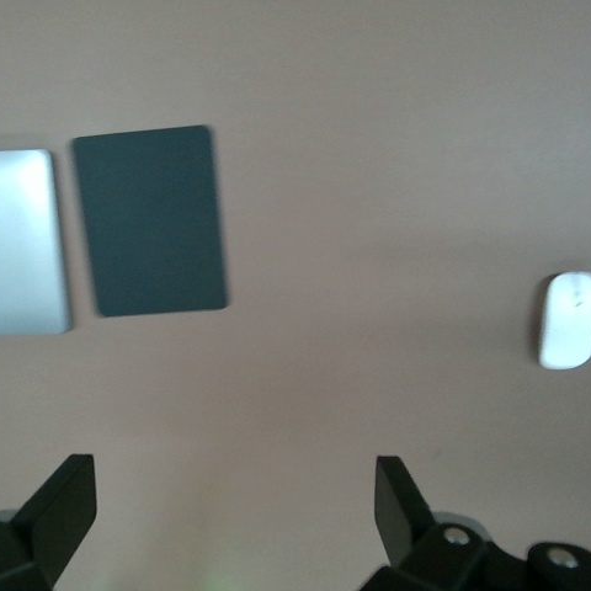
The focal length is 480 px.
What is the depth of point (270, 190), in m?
0.535
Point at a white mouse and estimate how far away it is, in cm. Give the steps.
Location: (574, 296)
Endpoints: (566, 368), (578, 273)
Apparent span = √((578 − 566)² + (368 − 273)²) = 96 px
Real span ≈ 11.1 cm
Distance = focal length × real span / apparent span = 480 × 11.1 / 96 = 55.5 cm
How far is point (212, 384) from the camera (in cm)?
58.6
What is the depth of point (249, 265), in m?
0.554
